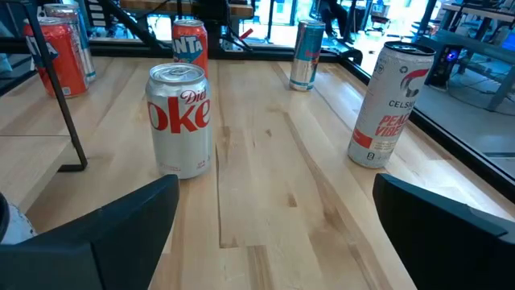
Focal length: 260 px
In this photo, is the black frame rail located at <40, 37> on the left or the right side of the gripper?
Answer: left
If the camera-carrying gripper advances 30 centimetres, do the fingertips stop short of the point even with the Diet Coke can located at <178, 87>?
Answer: no
In the wrist camera image, does the black frame rail located at <40, 37> need to be moved right or left to be at the Diet Coke can located at <178, 87>?
Answer: right
